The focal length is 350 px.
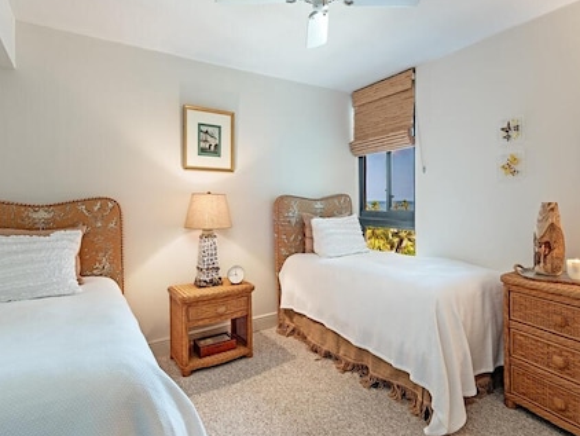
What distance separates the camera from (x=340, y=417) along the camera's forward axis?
6.52 ft

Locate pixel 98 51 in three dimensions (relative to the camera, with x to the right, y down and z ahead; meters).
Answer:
(-1.40, -1.24, 2.66)

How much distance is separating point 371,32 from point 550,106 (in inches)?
51.4

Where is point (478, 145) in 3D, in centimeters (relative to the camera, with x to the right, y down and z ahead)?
(150, -58, 260)

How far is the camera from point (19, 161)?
2494mm

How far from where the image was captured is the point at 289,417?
6.60 feet

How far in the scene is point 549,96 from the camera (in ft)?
6.98

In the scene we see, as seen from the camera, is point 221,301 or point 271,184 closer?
point 221,301

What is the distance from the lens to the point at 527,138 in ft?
7.44

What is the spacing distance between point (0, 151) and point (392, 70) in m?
3.12

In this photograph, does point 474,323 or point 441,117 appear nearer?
point 474,323

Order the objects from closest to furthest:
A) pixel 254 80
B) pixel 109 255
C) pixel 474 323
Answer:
pixel 474 323, pixel 109 255, pixel 254 80

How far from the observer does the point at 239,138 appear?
3.21 m

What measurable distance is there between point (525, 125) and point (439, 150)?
746 mm

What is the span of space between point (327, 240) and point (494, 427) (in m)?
1.74

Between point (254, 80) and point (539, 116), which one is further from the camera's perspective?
point (254, 80)

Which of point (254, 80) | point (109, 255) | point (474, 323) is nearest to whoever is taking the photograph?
point (474, 323)

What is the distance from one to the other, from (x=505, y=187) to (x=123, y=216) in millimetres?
2869

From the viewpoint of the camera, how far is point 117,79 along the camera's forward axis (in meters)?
2.73

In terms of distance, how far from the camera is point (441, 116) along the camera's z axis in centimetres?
287

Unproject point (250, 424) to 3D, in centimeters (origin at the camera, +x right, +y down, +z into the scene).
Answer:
(-20, 111, 197)

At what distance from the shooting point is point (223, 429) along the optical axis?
1.94 meters

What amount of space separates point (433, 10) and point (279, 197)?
1967mm
